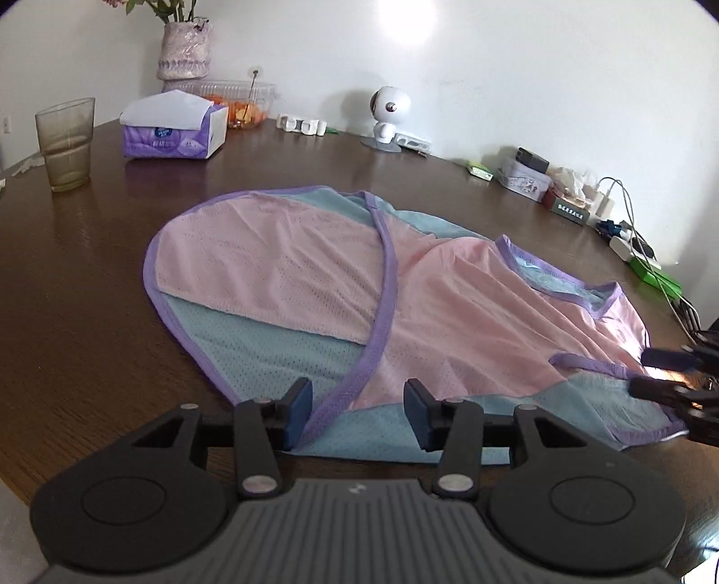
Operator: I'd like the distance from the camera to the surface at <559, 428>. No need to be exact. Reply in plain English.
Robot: 0.08m from the camera.
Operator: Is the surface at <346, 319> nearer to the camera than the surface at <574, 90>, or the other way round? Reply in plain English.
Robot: Closer: the surface at <346, 319>
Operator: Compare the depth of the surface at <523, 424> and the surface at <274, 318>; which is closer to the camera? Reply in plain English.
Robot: The surface at <523, 424> is closer.
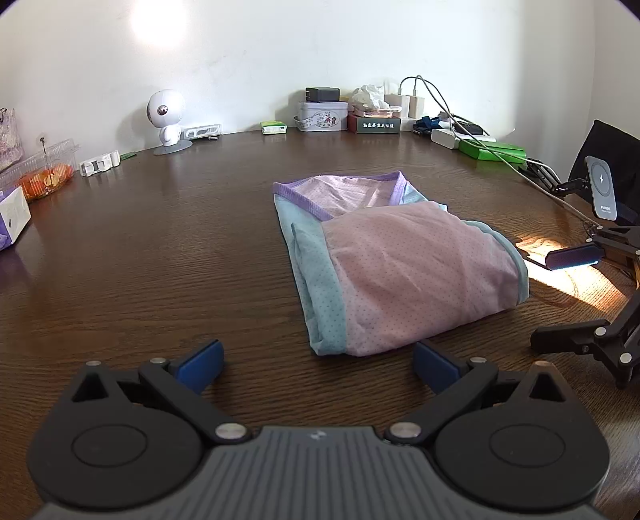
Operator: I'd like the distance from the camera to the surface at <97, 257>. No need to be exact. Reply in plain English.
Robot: 0.23m from the camera.
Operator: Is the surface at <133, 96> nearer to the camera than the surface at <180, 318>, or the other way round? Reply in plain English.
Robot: Closer: the surface at <180, 318>
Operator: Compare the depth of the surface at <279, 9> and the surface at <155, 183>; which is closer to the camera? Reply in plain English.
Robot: The surface at <155, 183> is closer.
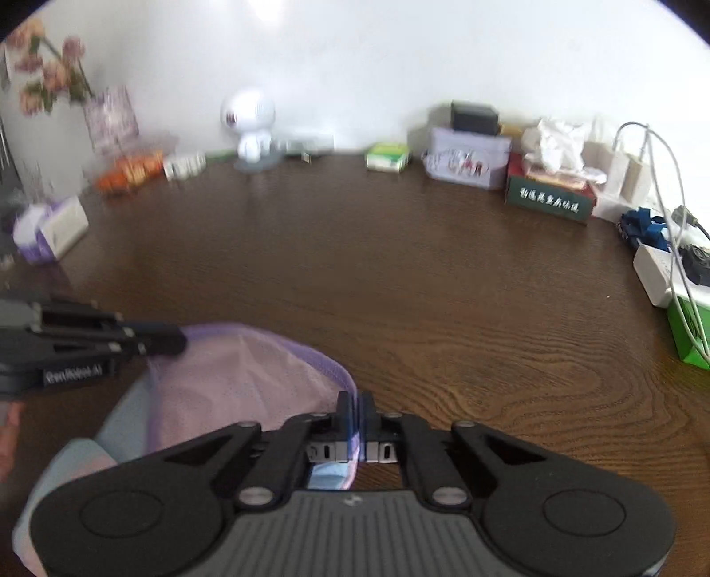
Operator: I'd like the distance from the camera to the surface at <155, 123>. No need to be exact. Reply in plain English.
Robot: 0.56m from the camera.
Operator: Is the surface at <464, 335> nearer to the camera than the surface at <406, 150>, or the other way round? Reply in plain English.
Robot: Closer: the surface at <464, 335>
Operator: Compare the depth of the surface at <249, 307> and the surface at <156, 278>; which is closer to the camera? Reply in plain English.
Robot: The surface at <249, 307> is closer.
